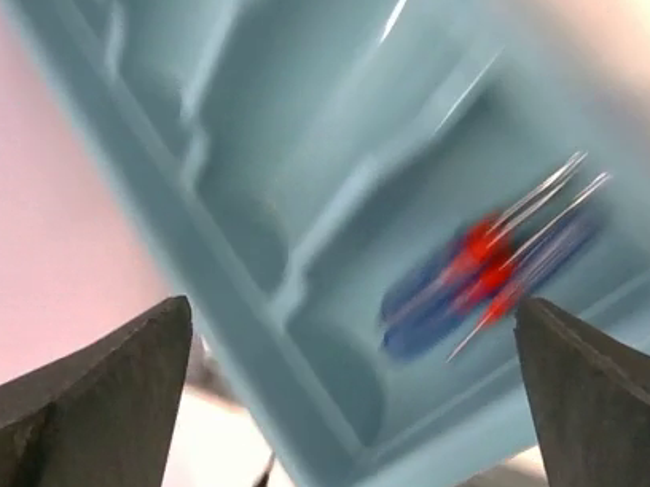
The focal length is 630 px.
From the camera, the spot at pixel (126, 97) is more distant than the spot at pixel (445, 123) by 8.4 inches.
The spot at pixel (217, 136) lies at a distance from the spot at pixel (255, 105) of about 1.2 inches.
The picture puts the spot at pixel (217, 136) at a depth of 15.7 inches.
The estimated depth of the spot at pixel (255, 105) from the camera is 15.4 inches.
